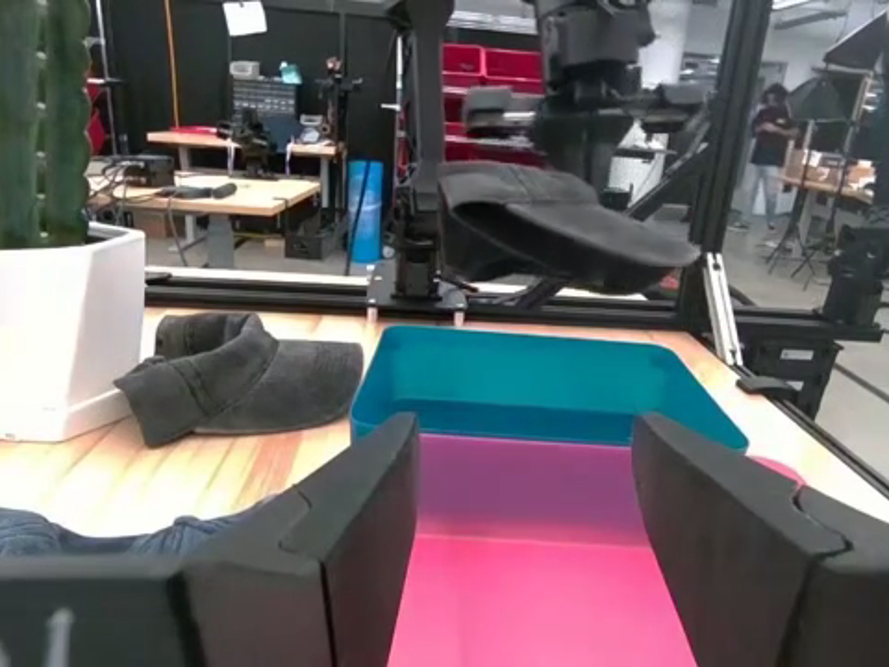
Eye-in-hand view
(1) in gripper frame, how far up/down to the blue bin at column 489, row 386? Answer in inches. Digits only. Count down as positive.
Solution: 6.7
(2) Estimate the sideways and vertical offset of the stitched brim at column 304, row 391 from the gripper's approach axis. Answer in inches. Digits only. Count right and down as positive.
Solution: [-6.3, 6.6]
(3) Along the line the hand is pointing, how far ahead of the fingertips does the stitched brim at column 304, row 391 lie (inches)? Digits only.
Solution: 15.0
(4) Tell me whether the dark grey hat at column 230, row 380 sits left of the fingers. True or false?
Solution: True
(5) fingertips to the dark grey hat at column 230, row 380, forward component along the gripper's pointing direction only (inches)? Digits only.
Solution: 13.6
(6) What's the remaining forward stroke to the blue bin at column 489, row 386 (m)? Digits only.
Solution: 0.399
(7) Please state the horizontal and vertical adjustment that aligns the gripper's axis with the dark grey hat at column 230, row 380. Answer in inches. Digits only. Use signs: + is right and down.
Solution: [-8.2, 5.6]
